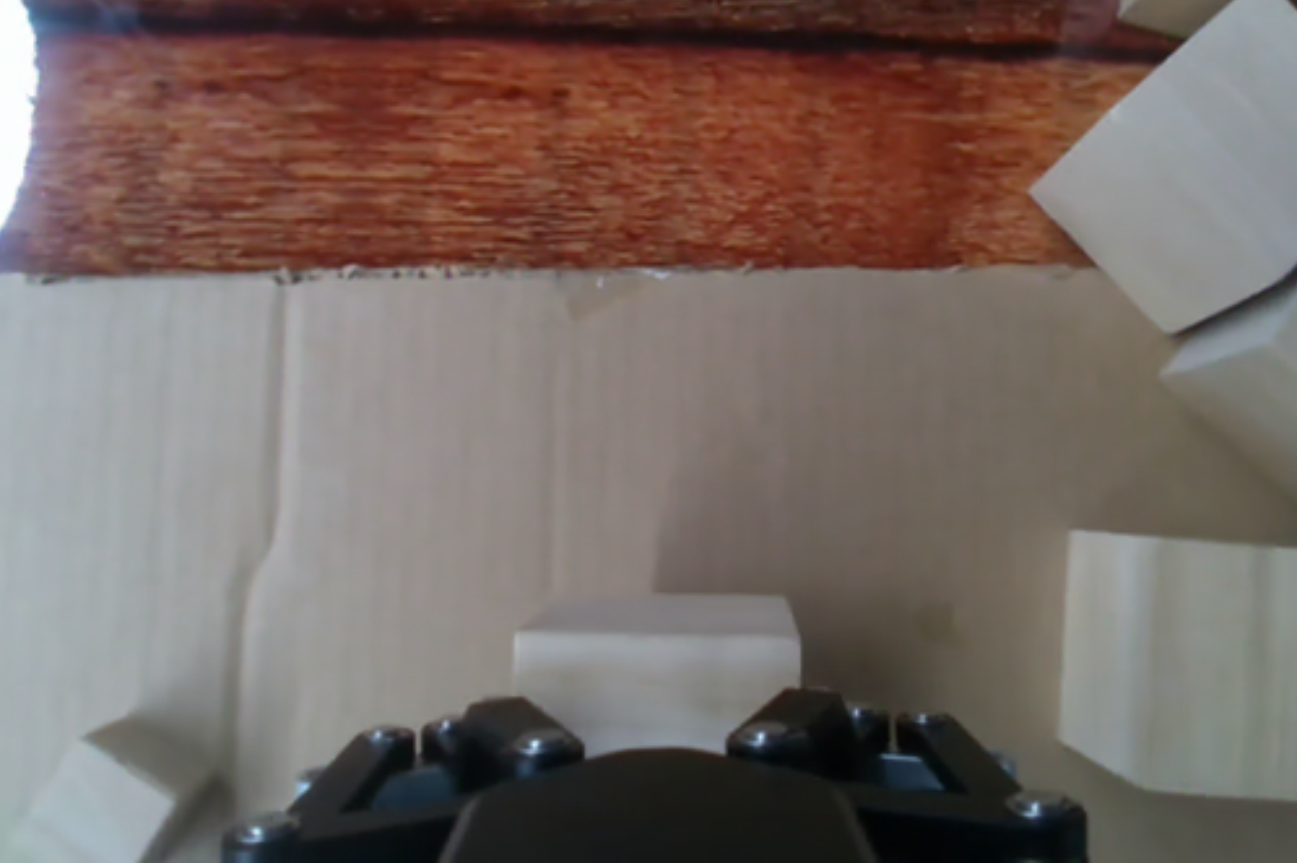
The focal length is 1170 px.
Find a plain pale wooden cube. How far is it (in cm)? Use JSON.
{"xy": [653, 669], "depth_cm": 24.3}
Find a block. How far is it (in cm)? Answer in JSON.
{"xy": [1254, 139], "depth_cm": 30.3}
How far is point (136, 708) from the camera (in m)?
0.330
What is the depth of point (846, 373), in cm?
35.0
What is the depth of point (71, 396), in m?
0.339
